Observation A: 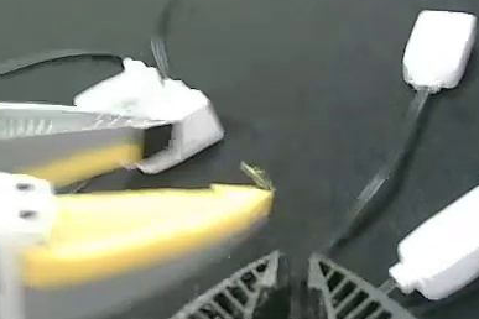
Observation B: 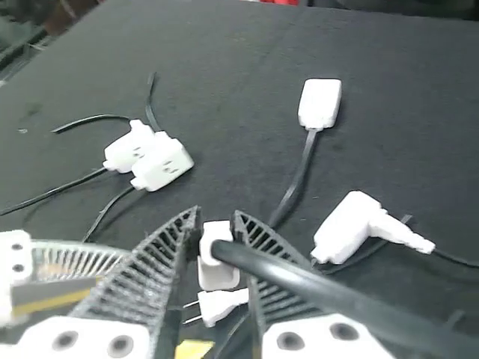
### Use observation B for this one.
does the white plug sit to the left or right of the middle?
Right.

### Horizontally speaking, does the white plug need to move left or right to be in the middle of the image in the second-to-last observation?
Left.

